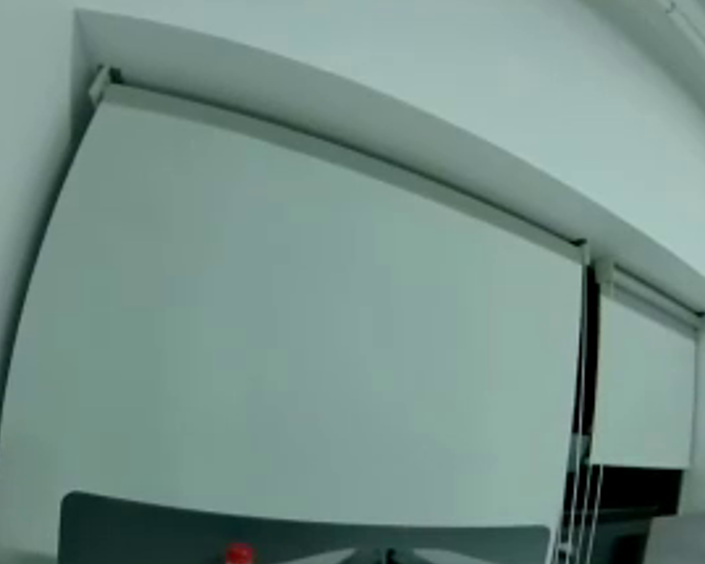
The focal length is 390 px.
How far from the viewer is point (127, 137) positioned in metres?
0.721

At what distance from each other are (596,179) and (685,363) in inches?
37.44

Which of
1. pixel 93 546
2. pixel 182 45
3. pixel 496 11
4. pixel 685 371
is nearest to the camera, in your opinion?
pixel 93 546

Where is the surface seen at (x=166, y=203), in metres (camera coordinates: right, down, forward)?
(-0.346, -0.153, 0.714)

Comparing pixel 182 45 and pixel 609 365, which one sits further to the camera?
pixel 609 365

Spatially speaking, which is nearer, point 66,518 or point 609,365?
point 66,518

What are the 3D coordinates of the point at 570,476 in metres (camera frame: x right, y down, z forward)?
(0.611, 0.529, 0.921)

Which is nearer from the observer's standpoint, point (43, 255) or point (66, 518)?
point (66, 518)

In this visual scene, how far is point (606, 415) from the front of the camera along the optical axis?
1.019 m

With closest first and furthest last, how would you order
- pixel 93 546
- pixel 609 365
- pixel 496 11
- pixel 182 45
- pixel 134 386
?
pixel 93 546
pixel 134 386
pixel 182 45
pixel 496 11
pixel 609 365

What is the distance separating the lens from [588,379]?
1.022m

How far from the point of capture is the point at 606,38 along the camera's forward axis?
46.83 inches

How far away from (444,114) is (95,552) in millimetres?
945

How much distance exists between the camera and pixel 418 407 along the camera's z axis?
2.513ft

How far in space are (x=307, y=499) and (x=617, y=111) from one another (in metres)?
1.374

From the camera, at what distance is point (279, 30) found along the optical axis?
0.708 metres

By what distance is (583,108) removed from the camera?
0.991 meters

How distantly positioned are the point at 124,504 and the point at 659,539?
43.71 inches

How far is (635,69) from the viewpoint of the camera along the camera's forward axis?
1219 mm

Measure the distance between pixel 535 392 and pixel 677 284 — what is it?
79.1cm

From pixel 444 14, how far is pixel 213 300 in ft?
2.775

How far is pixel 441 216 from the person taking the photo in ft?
2.944

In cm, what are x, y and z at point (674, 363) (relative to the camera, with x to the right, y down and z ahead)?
(122.9, 26.9, 121.5)
